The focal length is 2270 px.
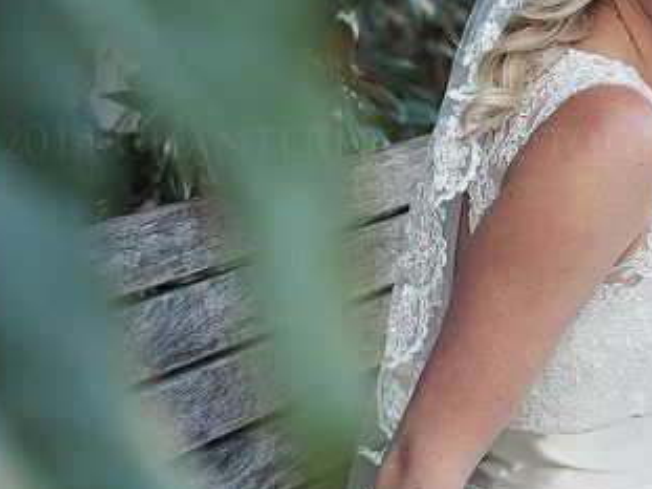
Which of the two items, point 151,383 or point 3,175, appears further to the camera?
point 151,383

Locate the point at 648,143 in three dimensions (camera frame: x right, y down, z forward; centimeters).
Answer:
(32, -10, 222)

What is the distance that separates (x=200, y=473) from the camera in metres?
1.96

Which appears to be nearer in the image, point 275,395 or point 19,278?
point 19,278

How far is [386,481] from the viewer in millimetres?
2061

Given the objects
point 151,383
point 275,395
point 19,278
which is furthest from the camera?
point 151,383

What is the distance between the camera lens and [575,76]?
7.50 feet

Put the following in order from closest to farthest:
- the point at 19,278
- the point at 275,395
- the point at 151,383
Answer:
the point at 19,278 → the point at 275,395 → the point at 151,383

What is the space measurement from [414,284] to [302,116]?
2.00m

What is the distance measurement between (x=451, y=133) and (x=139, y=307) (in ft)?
1.74

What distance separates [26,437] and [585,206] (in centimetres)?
187

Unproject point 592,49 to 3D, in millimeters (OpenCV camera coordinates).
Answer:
(280, -205, 2379)

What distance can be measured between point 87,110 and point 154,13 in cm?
4

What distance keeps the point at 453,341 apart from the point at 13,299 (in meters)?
1.79

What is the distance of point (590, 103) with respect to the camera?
224 cm

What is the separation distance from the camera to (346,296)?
37cm

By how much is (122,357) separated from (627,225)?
1.89 m

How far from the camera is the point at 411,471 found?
207cm

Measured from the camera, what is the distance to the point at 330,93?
38 centimetres

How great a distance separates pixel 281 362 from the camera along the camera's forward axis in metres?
0.38

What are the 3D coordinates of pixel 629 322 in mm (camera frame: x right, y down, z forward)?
(311, 79, 2316)

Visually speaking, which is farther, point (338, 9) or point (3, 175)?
point (338, 9)

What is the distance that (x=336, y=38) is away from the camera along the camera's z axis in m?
0.42
